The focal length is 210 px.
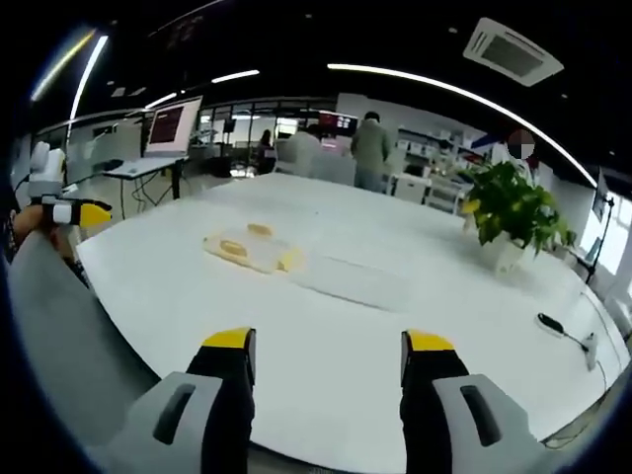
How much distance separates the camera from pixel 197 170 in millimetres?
4256

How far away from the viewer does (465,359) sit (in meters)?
0.216

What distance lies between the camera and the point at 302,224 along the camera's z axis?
1.844ft

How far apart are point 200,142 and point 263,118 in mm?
1851

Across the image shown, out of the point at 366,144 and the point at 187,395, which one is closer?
the point at 187,395

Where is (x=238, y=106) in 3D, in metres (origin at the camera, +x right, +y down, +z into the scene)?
(-2.494, -3.909, 4.798)

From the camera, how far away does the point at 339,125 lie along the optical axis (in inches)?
121.99

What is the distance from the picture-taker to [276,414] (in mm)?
144

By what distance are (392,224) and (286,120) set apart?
5.640 metres

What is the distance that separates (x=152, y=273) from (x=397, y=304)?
43.0 centimetres

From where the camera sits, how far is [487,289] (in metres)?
0.388

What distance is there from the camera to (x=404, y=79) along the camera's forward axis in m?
4.019

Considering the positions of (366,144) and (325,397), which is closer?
(325,397)

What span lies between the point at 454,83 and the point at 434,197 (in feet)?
8.667

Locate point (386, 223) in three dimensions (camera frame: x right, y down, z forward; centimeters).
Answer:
(21.1, -5.7, 68.6)

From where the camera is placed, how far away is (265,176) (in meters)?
1.154

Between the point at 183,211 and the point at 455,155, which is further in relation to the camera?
the point at 455,155
